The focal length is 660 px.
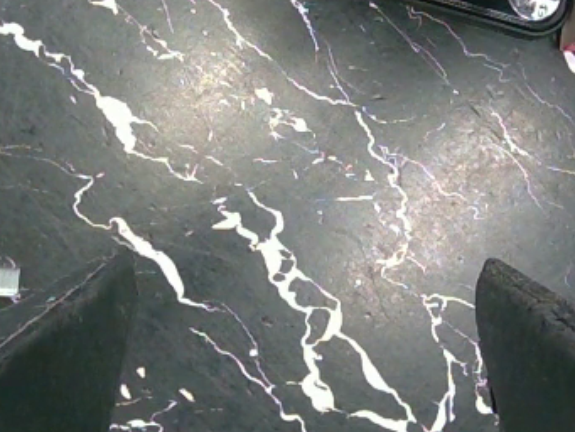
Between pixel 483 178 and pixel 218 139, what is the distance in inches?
5.26

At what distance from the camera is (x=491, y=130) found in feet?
1.081

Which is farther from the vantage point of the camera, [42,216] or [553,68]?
[553,68]

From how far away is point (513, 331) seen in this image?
0.118 meters

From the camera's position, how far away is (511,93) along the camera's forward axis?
32.9 cm

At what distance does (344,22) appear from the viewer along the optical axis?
0.318m

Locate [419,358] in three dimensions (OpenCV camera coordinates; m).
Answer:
(0.066, 0.071, 0.333)

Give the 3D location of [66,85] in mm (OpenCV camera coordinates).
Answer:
(-102, -60, 305)

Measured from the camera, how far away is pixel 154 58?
0.309 m

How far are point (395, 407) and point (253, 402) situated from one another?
2.80 inches

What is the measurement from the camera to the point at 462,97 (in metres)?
0.327

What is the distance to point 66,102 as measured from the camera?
306 mm

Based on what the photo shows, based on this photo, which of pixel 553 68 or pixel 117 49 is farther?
pixel 553 68

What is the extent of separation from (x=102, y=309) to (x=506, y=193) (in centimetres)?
25.4

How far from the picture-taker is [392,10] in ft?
1.049

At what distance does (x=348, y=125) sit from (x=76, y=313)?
225 mm

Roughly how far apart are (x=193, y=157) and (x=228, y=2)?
76 millimetres

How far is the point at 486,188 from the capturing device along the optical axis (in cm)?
33.1

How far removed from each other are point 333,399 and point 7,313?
9.62 inches

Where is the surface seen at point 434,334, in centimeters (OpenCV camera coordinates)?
(7.4, 6.0, 33.3)

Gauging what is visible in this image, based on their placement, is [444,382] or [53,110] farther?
[444,382]
